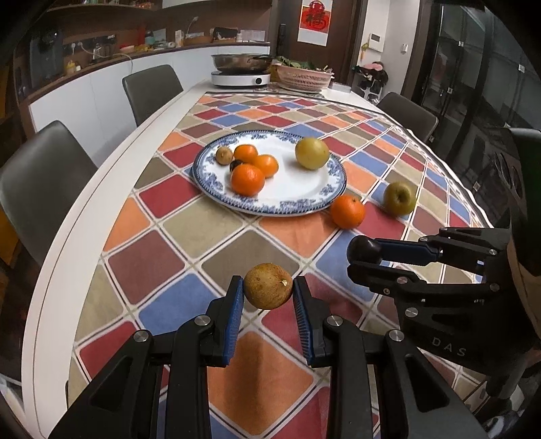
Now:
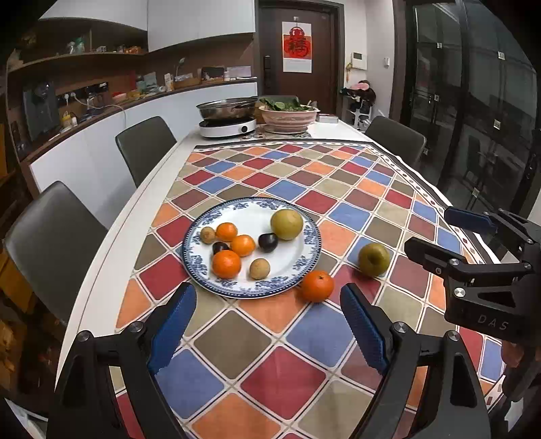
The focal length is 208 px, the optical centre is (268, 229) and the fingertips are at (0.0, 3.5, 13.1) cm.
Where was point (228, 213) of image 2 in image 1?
[245, 140]
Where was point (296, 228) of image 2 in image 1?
[323, 155]
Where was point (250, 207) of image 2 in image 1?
[269, 139]
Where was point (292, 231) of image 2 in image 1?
[319, 158]
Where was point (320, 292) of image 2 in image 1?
[353, 216]
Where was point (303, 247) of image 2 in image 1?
[328, 177]
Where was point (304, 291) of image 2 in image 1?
[334, 215]
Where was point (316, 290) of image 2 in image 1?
[349, 213]
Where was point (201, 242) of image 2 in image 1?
[215, 163]
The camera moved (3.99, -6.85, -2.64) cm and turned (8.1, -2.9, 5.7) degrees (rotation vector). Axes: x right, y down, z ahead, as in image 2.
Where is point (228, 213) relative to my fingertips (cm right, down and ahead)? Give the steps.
Same point in image 1: (245, 140)
Lens distortion: too large to triangulate
Estimated depth ~ 37.6 cm
Right of the camera ~ -7.4 cm
Down from the camera ~ -3.0 cm
Offset = (right, down, depth) - fingertips = (-7.4, -3.0, 37.6) - (0.0, 3.5, 13.1) = (-7.4, -6.5, 24.5) cm
Between the fingers? no
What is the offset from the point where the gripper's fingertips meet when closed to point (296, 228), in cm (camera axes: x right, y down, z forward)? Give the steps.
Same point in image 1: (323, 155)
Lens distortion: too large to triangulate
Estimated depth ~ 30.5 cm
Right of the camera = (x - centre x) * depth / focal length = (296 - 268) * 30.5 / 208 = 4.1 cm
Down from the camera = (y - centre y) * depth / focal length = (228 - 229) * 30.5 / 208 = -0.1 cm
Offset = (right, down, depth) - fingertips = (4.1, -0.1, 30.5) - (0.0, 3.5, 13.1) = (4.1, -3.6, 17.4) cm
Between the fingers? no
